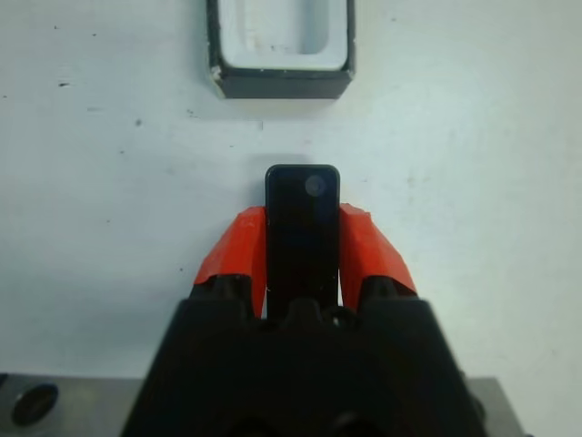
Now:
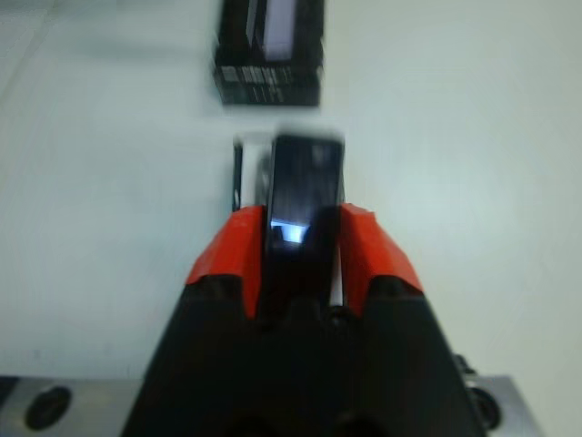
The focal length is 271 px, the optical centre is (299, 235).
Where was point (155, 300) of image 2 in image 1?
[105, 34]
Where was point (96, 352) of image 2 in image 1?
[39, 100]
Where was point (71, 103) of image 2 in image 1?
out of view
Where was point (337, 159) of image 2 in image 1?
moved
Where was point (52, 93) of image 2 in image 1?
out of view
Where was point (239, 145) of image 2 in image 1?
moved
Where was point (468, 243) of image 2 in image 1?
out of view
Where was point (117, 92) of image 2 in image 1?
out of view
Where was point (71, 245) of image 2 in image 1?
out of view
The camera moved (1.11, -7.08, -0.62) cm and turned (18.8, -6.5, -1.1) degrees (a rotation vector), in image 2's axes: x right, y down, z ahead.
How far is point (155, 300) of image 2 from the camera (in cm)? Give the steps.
In image 1: (105, 34)
Lens distortion: small
Corrected for the turn = (105, 34) rotated by (-18.8, 6.5, 1.1) degrees = (175, 153)
Shift in y = 153 - 300 = -147 px
Pixels from centre = 153 - 235 = -82 px
Depth = (focal length * move down - pixels from centre * move ahead) / shift = (271 * (-7.08) - (-82) * (-0.62)) / (-147) = (-1918.68 - 50.84) / (-147) = -1969.52 / (-147) = 13.4 cm
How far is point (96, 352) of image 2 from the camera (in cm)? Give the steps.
In image 1: (39, 100)
Lens distortion: too large to triangulate
Estimated depth ~ 12.6 cm
